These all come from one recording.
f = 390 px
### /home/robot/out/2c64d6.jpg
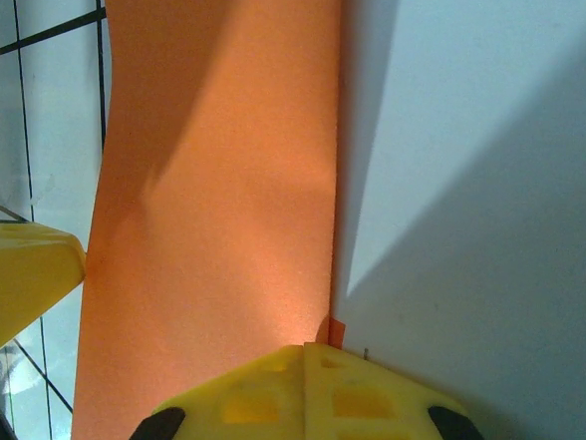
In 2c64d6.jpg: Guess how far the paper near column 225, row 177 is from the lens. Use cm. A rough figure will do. Approx. 11 centimeters
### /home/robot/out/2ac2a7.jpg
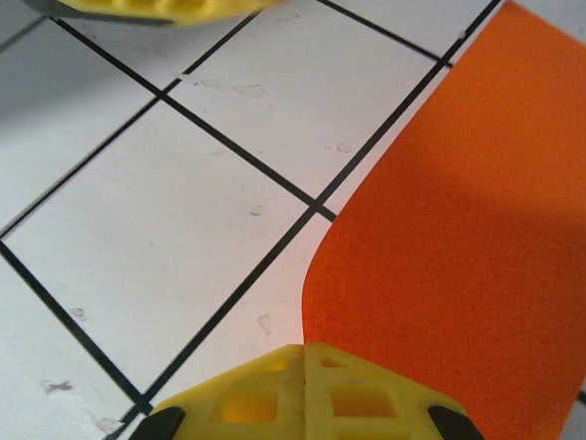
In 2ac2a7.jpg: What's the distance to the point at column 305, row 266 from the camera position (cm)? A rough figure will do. Approx. 16 centimeters
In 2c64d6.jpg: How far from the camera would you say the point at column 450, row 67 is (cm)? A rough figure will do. Approx. 7 centimeters
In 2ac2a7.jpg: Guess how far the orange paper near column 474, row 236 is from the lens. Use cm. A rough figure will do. Approx. 15 centimeters
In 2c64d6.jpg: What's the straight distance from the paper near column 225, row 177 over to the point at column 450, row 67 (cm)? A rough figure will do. Approx. 6 centimeters
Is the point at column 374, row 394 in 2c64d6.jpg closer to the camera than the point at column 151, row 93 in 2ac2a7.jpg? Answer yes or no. Yes
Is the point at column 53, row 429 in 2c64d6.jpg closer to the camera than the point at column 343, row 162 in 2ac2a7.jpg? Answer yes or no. No
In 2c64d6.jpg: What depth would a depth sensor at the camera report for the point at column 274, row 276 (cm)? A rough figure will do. Approx. 10 centimeters
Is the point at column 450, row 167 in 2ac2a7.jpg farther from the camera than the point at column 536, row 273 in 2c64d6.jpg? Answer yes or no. Yes
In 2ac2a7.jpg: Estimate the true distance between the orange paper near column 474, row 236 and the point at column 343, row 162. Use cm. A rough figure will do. Approx. 6 centimeters
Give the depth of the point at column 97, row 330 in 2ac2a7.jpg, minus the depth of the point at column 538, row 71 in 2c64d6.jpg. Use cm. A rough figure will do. 10 centimeters
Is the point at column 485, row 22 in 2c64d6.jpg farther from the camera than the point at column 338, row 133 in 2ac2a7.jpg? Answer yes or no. No
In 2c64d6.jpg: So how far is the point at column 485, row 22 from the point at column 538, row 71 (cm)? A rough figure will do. Approx. 1 centimeter
